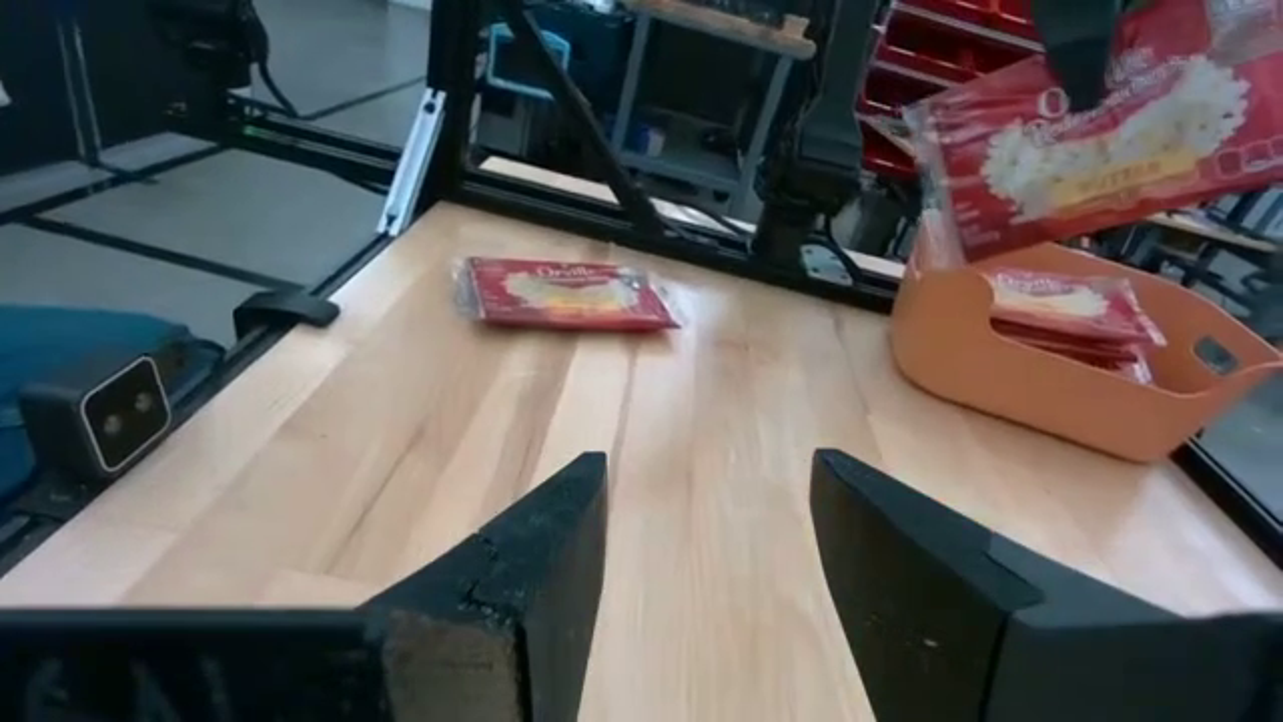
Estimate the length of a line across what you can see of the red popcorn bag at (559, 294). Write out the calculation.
Physical size ≈ 16.8 cm
Opposite edges: (459, 289), (665, 300)
Size in pixels = √((665 − 459)² + (300 − 289)²) = 206 px
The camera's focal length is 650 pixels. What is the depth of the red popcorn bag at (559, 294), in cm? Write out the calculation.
Depth = focal length × physical size / size in pixels = 650 × 16.8 / 206 = 53.0 cm
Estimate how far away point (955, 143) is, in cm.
36.4
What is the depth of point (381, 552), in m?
0.297
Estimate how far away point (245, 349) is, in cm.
39.4
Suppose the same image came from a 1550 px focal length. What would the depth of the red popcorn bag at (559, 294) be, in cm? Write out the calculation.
Depth = focal length × physical size / size in pixels = 1550 × 16.8 / 206 = 126.4 cm
